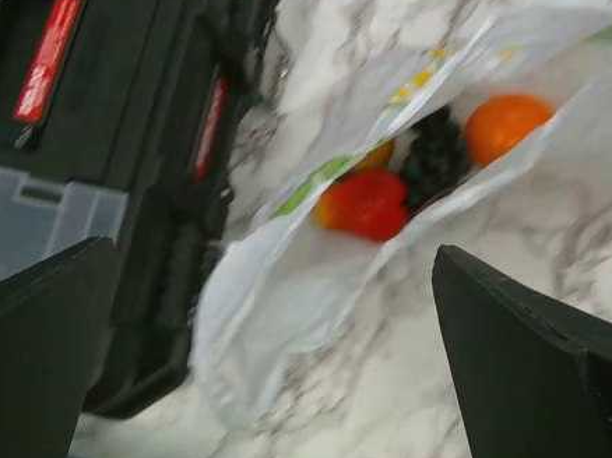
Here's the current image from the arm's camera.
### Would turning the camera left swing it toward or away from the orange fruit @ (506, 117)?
Away from

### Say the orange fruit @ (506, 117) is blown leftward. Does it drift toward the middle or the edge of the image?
The middle

